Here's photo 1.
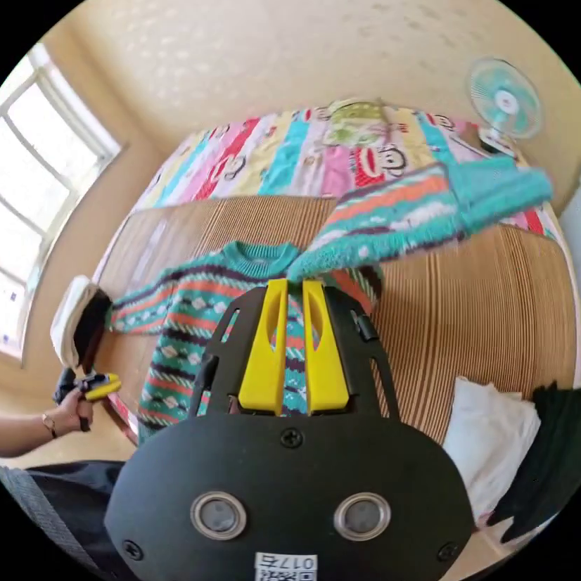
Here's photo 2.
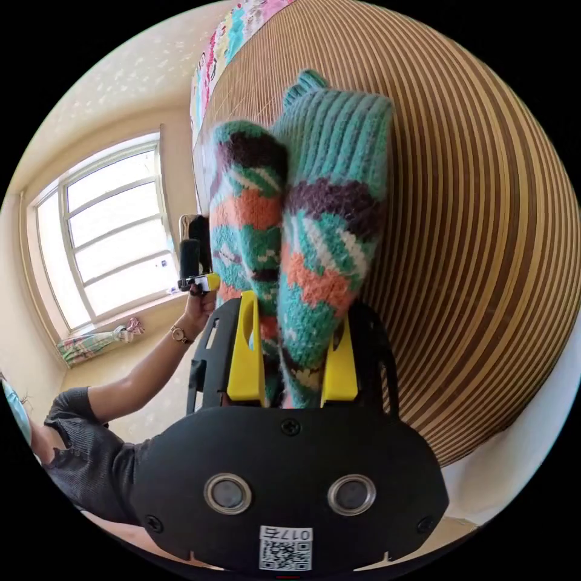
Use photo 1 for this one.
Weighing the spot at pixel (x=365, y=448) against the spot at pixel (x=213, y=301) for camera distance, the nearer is the spot at pixel (x=365, y=448).
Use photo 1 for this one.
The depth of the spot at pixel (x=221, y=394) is 2.4 inches.
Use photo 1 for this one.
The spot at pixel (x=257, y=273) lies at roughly 14.4 inches from the camera.
